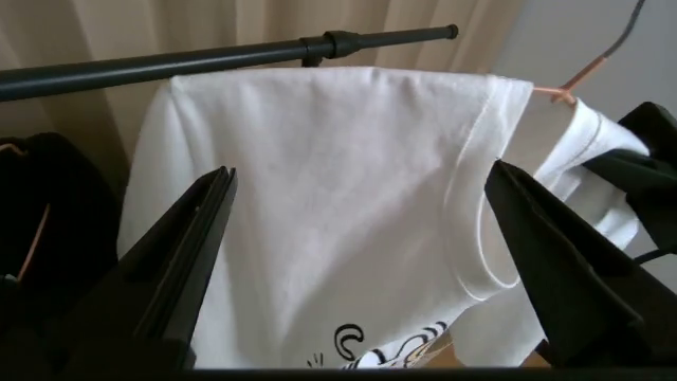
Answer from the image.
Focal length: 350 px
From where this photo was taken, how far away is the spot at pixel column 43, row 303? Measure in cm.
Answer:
35.9 centimetres.
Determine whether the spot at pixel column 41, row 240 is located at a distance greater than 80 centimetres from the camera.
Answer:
no
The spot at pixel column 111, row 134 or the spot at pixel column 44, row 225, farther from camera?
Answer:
That would be the spot at pixel column 111, row 134.
